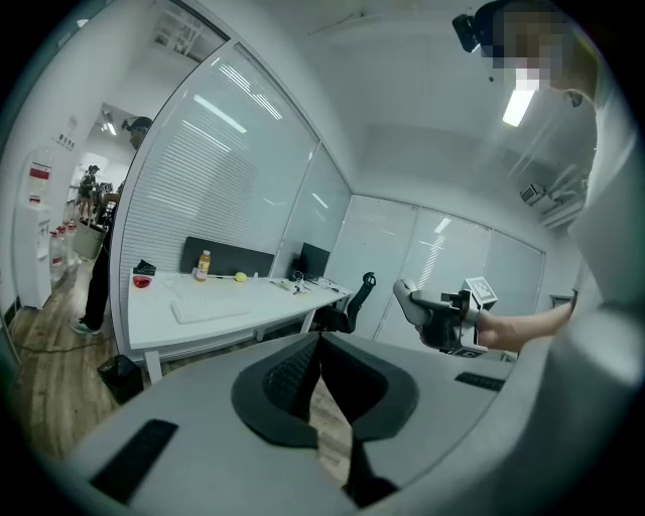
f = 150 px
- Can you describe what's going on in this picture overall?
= This is a wide, fisheye view of a bright office with glass partitions and a white desk holding a bottle, a red item, a yellow object and monitors. A person wearing something on their head stands close on the right, with a device at their hand. On the left, a water dispenser and other people can be seen beyond the partition.
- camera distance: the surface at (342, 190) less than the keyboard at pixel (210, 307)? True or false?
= False.
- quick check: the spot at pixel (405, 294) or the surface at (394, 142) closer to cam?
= spot at pixel (405, 294)
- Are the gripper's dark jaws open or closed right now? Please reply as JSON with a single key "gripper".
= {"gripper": "open"}
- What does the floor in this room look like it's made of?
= It looks like wood or wood-effect planks.
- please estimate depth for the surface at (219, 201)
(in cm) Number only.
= 81
